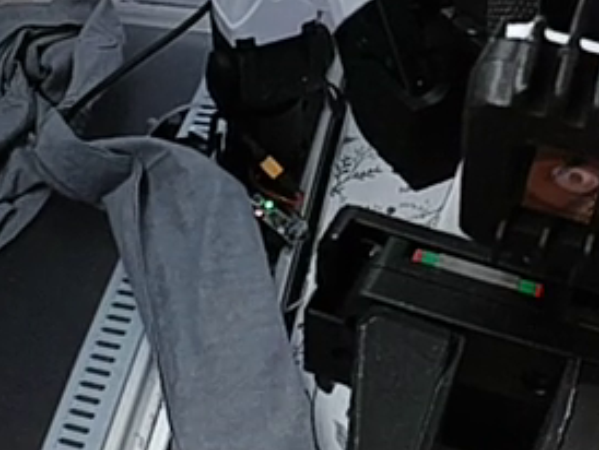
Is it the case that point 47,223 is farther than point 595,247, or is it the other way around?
point 47,223

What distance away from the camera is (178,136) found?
647 mm

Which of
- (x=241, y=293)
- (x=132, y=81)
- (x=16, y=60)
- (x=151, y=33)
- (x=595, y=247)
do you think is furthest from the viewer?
(x=151, y=33)

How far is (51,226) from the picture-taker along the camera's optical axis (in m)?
0.578

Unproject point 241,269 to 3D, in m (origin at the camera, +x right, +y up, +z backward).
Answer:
(-0.037, -0.029, -0.482)

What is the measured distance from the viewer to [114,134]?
2.117 feet

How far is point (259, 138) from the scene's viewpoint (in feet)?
1.797

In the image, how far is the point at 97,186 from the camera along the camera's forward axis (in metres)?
0.541

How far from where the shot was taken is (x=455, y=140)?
0.861 ft

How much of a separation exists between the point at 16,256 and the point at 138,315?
0.385 feet

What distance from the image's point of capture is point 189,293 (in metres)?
0.482

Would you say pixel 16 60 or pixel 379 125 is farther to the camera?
pixel 16 60

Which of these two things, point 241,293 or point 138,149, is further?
point 138,149

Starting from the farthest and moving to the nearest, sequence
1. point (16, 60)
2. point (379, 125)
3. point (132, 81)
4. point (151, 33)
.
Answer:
point (151, 33) > point (132, 81) > point (16, 60) > point (379, 125)

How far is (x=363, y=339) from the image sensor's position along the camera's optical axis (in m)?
0.150

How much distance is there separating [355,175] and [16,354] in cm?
30.4

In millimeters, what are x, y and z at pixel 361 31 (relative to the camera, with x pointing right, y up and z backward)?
(23, 74, -277)

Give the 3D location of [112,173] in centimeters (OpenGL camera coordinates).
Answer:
(-13.6, 3.5, -53.3)

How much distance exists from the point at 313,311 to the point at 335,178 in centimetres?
43.8

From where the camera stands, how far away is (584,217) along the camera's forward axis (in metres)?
0.109

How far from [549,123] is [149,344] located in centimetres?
40.1

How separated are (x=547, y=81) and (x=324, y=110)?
55.4cm

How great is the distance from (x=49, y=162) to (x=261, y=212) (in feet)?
0.536
